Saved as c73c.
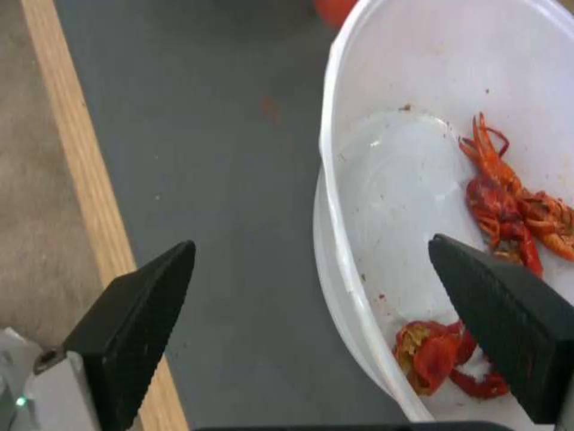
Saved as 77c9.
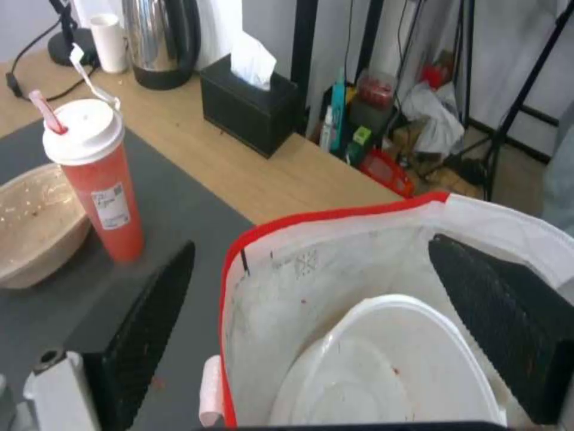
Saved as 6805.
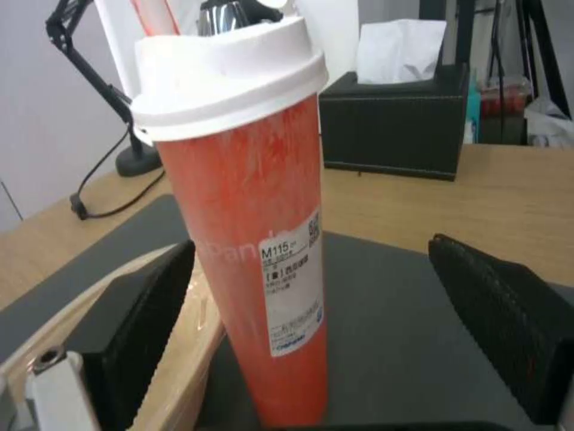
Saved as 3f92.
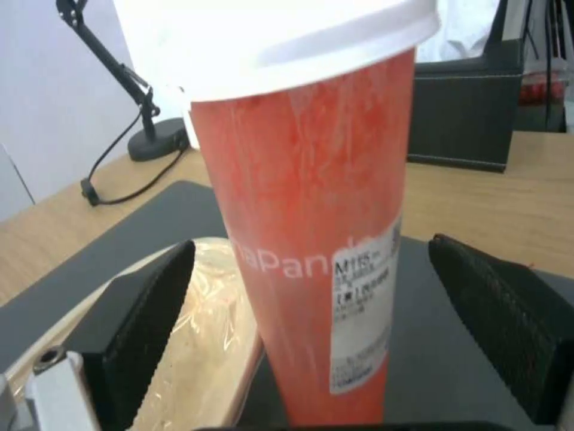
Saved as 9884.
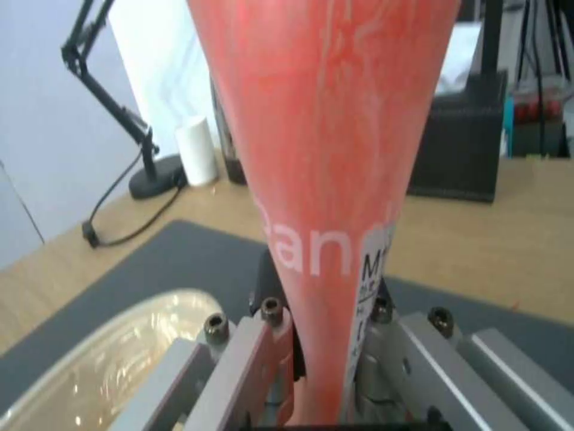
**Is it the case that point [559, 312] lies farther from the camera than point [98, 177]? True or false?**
false

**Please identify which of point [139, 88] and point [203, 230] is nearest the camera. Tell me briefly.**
Point [203, 230] is closer to the camera.

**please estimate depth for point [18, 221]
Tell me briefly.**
Point [18, 221] sits about 88.1 centimeters away.

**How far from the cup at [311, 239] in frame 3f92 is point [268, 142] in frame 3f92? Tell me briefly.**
About 2.6 centimeters, straight-line.

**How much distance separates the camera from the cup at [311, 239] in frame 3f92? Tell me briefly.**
It's 8.5 centimeters away.

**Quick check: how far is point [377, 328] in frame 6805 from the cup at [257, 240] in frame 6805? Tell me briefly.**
Looks like 17.0 centimeters.

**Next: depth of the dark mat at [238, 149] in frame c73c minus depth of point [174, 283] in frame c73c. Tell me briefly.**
Around 12.2 centimeters deeper.

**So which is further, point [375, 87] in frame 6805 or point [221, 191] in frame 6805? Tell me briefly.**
That's point [375, 87] in frame 6805.

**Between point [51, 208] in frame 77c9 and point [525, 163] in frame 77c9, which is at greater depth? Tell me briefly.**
I think point [525, 163] in frame 77c9.

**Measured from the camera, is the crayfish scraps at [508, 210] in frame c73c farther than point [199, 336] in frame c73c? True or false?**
true

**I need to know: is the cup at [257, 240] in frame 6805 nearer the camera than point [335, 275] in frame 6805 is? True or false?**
true

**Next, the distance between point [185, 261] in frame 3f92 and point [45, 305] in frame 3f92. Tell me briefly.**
Somewhere around 32.7 centimeters.

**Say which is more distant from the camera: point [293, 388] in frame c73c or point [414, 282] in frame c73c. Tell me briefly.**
Point [414, 282] in frame c73c is deeper.

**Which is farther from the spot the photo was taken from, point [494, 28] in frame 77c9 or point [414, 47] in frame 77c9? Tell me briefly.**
I think point [494, 28] in frame 77c9.

